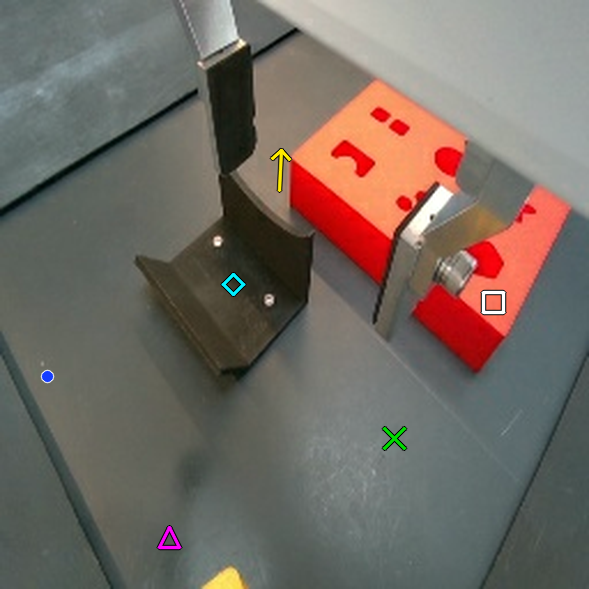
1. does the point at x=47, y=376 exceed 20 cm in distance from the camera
yes
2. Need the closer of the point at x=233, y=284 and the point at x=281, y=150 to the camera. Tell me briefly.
Looks like the point at x=233, y=284.
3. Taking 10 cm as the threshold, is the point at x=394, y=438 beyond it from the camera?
yes
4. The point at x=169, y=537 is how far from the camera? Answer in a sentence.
I'd estimate 25.8 cm.
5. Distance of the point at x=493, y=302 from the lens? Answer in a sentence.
The point at x=493, y=302 sits about 29.3 cm away.
